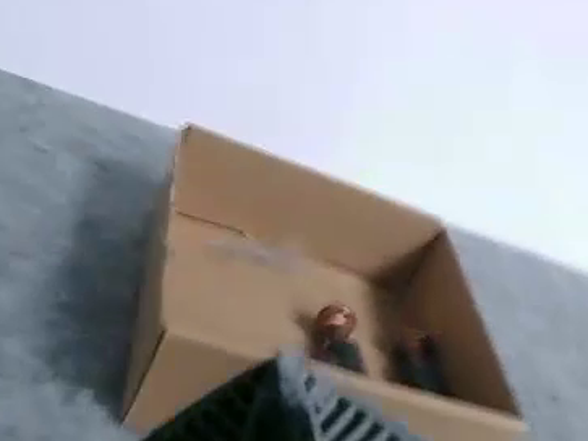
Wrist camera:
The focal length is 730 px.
distance from camera to the spot at (x=41, y=34)?
1) 20.7 centimetres 2) 43.2 centimetres
=> 2
does the camera sit more than 10 centimetres from the spot at (x=5, y=370)
1) No 2) Yes
=> 2
What distance is there between the spot at (x=337, y=305) and the spot at (x=520, y=122)?
1) 22.9 centimetres 2) 11.6 centimetres
=> 1
